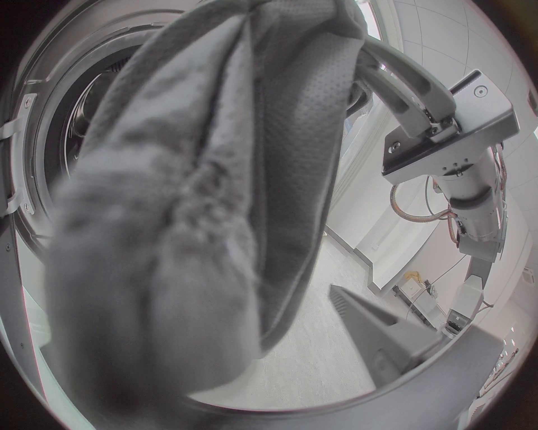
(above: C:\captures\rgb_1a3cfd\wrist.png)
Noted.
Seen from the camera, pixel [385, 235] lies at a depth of one hundred ninety-five centimetres.
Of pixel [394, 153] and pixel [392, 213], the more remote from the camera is pixel [392, 213].
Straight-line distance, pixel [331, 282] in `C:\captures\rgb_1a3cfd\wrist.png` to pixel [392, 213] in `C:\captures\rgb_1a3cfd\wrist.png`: one hundred seventy-one centimetres.
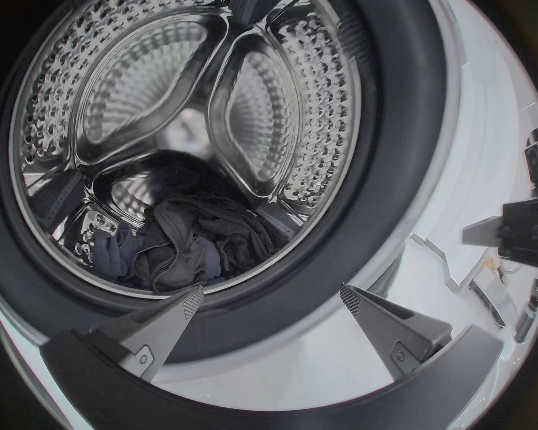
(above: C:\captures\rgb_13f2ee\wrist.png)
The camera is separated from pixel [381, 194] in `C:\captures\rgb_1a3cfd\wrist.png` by one hundred eighty-one centimetres.
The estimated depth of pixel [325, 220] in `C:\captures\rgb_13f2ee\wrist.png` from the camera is fifteen centimetres.
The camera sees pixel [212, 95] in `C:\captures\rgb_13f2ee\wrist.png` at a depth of nineteen centimetres.
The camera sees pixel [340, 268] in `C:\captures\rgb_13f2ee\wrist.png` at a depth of twelve centimetres.
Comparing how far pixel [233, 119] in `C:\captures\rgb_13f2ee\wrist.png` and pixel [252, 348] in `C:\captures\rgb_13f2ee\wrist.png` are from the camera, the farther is pixel [233, 119] in `C:\captures\rgb_13f2ee\wrist.png`.
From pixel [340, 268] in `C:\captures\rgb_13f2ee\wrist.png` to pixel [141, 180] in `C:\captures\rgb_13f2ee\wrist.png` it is thirty-seven centimetres.
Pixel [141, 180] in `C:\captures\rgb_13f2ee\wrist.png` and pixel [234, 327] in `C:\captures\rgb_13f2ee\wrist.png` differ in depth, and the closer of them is pixel [234, 327] in `C:\captures\rgb_13f2ee\wrist.png`.
